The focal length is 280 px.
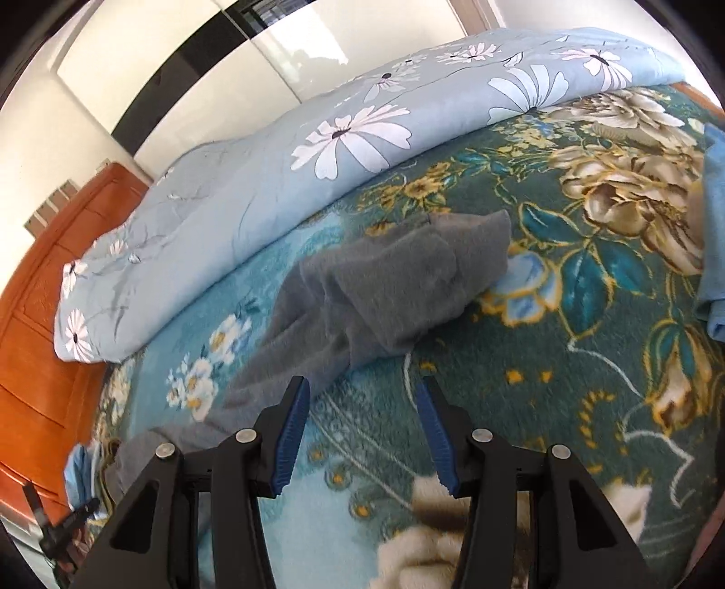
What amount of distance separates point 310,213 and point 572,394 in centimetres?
34.8

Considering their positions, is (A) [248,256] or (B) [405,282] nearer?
(B) [405,282]

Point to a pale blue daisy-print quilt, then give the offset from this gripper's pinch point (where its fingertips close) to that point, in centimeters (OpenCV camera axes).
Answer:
[272, 172], offset (-14.5, -26.3, 26.6)

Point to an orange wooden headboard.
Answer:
[36, 295]

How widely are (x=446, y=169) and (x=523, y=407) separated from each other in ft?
0.834

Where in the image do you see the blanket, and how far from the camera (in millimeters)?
(589, 317), 126 millimeters

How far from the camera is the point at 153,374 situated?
42.4 cm

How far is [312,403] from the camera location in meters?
0.203

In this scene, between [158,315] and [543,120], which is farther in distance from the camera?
[158,315]

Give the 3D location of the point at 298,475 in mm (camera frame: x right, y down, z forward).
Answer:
(-45, 118, 174)

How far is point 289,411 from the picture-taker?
0.090 metres

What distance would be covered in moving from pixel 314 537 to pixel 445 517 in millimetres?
91

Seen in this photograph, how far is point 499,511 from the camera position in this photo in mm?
46

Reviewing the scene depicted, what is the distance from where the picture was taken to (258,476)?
62mm

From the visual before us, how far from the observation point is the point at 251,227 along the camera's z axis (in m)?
0.362

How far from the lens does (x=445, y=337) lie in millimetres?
177

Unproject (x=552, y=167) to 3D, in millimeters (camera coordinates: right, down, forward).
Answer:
(185, -141, 195)

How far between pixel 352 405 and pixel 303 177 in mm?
293

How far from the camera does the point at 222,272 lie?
0.409m

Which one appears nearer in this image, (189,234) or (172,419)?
(172,419)
